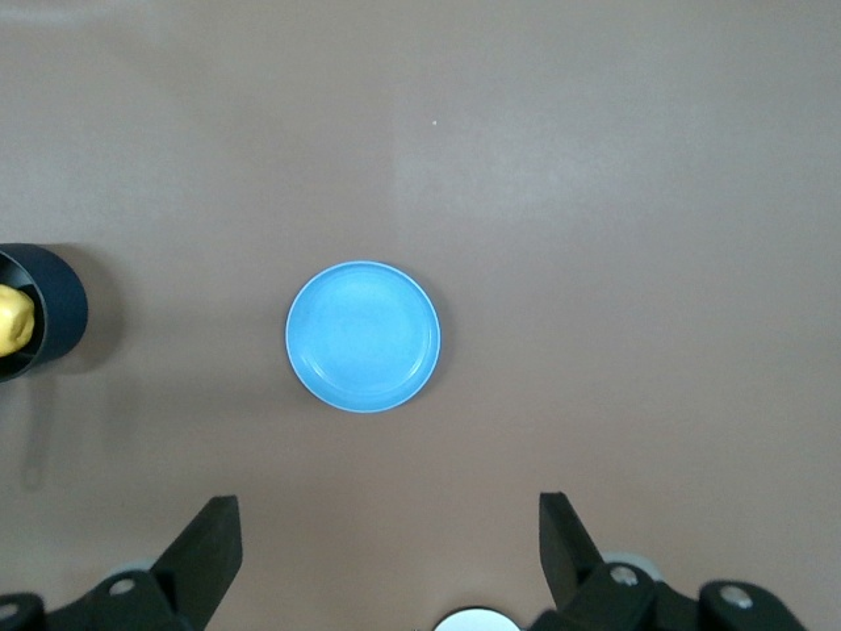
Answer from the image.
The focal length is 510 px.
In the real world, how wide is the plate located at (363, 329)? No need to be exact. Don't use digits.

one hundred ninety-seven millimetres

depth from camera for the plate located at (363, 329)
No need to be exact. Don't use digits.

six hundred sixty-eight millimetres

